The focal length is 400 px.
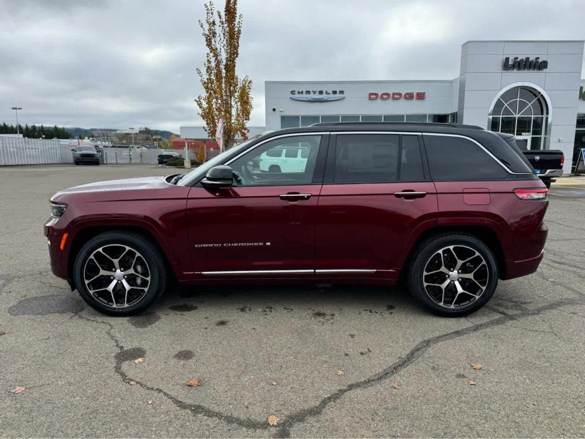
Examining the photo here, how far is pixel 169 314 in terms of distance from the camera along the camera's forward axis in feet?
13.0

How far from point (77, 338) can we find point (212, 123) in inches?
719

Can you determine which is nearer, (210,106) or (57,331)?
(57,331)

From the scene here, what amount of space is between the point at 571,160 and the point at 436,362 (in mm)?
27355

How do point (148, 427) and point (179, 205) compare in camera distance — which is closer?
point (148, 427)

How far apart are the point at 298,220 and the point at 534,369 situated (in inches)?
86.5

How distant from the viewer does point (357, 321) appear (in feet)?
12.6

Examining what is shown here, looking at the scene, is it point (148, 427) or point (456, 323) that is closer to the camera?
point (148, 427)

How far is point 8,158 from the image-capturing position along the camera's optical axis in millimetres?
32156

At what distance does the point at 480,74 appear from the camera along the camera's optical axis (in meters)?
23.6

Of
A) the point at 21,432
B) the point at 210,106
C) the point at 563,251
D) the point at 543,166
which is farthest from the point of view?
the point at 210,106

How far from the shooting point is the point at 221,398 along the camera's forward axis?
2664 millimetres

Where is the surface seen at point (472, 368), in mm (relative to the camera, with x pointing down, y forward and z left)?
(1116, 3021, -1346)

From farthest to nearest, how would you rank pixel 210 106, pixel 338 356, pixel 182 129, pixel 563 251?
pixel 182 129 > pixel 210 106 > pixel 563 251 > pixel 338 356

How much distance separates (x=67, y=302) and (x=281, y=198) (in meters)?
2.58

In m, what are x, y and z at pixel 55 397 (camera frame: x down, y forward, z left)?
(1.18, 2.66, 1.56)

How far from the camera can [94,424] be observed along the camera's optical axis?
242 centimetres

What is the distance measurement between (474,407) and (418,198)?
5.99ft

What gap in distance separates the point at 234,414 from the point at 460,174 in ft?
9.49

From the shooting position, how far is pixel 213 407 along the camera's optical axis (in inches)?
102

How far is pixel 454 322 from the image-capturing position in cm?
382

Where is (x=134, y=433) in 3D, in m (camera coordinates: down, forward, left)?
(1.24, 2.34, 0.92)

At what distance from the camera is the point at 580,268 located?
18.0 feet
